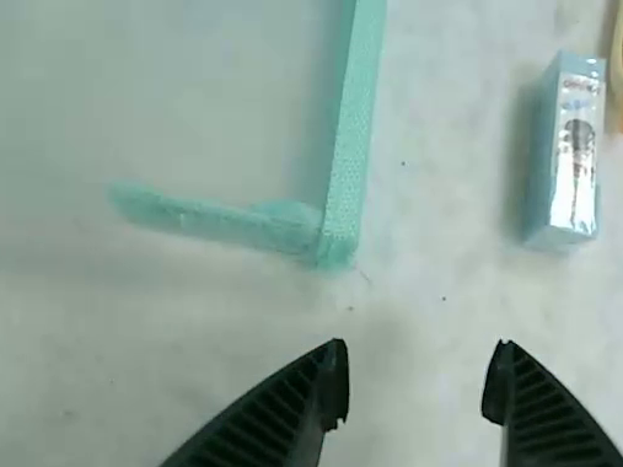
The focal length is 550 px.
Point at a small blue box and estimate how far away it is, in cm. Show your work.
Location: (564, 191)
Endpoints: (558, 252), (576, 55)
Span in pixels = √((576 - 558)² + (252 - 55)²) = 198 px
Real span ≈ 7.3 cm
Depth = focal length × real span / span in pixels = 550 × 7.3 / 198 = 20.3 cm
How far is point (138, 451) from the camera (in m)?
0.170
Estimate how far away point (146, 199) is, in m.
0.184
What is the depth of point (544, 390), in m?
0.115
